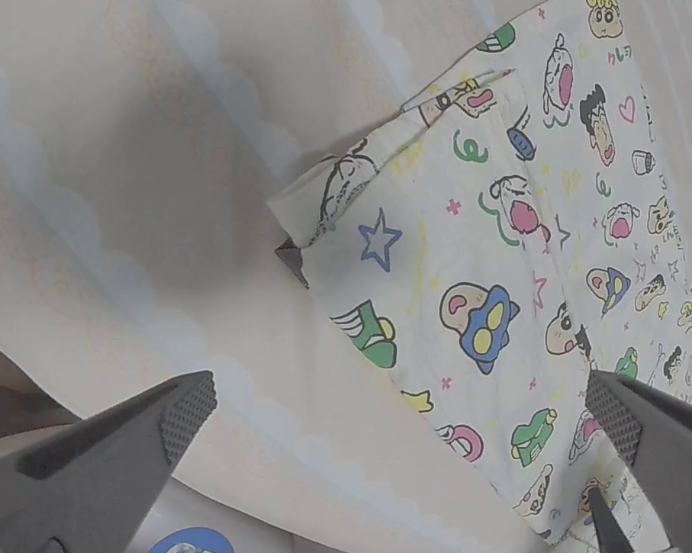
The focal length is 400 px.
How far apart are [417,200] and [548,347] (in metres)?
0.14

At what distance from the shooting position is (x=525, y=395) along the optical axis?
0.24 meters

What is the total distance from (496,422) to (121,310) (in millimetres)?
212

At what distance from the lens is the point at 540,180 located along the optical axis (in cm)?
22.2

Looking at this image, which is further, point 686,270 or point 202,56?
point 686,270

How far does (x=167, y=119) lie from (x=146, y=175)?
2.2cm

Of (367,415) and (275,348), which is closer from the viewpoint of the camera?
(275,348)

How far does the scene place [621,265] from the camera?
0.29 metres

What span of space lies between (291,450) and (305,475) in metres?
0.02

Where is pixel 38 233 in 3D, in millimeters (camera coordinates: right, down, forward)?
(-111, -10, 125)

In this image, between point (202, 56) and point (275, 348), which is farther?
point (275, 348)

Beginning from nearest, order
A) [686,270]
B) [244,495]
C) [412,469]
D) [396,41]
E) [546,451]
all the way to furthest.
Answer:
[396,41] < [244,495] < [412,469] < [546,451] < [686,270]

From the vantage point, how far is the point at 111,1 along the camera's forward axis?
0.11 meters

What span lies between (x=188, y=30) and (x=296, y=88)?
5.0 cm

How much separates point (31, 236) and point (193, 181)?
6.3 centimetres

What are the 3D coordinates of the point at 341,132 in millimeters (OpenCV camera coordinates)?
(-3, -63, 167)

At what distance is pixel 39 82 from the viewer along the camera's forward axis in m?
0.11

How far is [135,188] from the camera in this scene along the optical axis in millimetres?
137

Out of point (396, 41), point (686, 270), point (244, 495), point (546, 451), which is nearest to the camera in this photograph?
point (396, 41)

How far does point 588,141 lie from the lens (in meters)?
0.25

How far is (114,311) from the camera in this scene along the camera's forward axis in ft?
0.47

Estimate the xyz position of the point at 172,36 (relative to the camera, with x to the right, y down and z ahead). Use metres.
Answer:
(-0.069, -0.087, 0.128)

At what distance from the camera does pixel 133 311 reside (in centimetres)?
14.7
